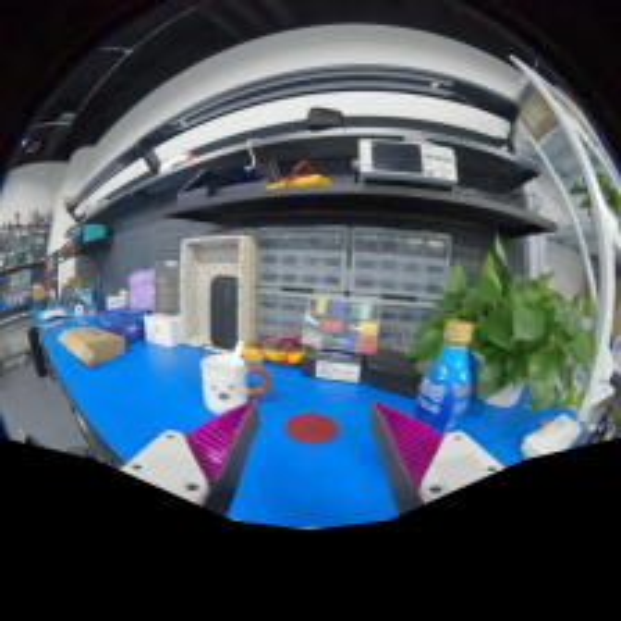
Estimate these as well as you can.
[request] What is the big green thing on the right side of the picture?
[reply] A leafy potted plant.
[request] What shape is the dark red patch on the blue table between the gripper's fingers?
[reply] It is round, though it looks like an oval from this angle.
[request] Who is nearer to the camera, point (334, 239) or the white cup located at (225, 381)?
[reply] the white cup located at (225, 381)
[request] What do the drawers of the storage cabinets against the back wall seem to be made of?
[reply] They seem to be made of clear plastic.
[request] How far off is point (508, 350) from whoever took this picture?
[reply] ~11 inches
[request] What depth does the camera see point (342, 439) at?
[reply] ~14 inches
[request] what is distance between the white cup located at (225, 381) and point (145, 372)
[reply] ~12 inches
